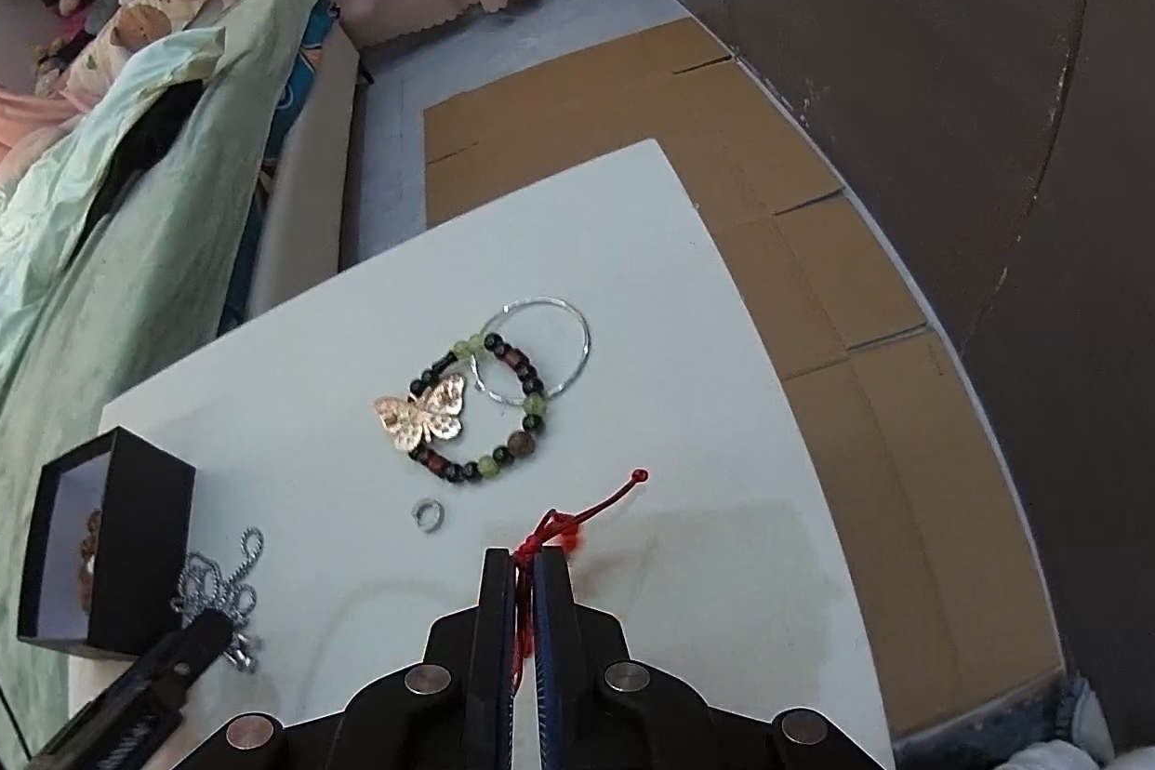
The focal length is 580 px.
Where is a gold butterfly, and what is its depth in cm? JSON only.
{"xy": [413, 420], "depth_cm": 23.8}
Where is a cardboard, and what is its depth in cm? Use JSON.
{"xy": [955, 609], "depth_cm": 44.8}
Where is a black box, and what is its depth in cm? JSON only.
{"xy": [118, 479], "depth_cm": 24.1}
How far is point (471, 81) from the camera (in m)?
1.20
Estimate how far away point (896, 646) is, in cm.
46.2
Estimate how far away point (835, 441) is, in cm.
57.8
